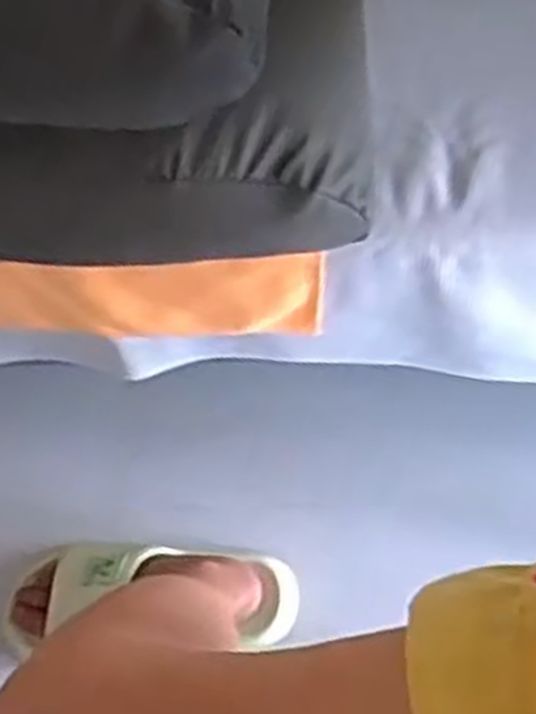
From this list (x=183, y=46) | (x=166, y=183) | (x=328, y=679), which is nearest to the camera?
(x=183, y=46)

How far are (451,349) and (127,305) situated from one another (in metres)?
0.267

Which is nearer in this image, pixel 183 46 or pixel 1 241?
pixel 183 46

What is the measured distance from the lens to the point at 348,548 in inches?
40.39

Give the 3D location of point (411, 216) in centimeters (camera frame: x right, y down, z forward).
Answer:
(10.0, -9.8, 68.8)

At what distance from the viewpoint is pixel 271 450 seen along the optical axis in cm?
103.4

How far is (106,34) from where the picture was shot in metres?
0.430

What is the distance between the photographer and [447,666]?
1.462 feet

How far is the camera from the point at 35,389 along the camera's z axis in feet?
3.316

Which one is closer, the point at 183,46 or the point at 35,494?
the point at 183,46

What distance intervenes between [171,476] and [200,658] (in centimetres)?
51.0

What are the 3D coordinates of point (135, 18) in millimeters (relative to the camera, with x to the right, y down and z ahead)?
(-55, -143, 422)

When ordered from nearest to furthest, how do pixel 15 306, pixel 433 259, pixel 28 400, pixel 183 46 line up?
pixel 183 46, pixel 433 259, pixel 15 306, pixel 28 400

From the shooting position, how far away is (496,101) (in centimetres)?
70.5

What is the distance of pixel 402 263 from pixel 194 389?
0.366m

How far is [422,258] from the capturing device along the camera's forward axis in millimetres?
697

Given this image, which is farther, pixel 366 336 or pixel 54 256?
pixel 366 336

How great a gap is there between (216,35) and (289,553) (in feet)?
2.241

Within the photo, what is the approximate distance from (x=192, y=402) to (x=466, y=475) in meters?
0.287

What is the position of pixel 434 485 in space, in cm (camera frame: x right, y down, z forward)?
(17.2, 13.1, 102.3)

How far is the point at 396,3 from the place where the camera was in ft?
2.232

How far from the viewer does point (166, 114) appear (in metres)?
0.484

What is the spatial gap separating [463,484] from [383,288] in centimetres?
35.0
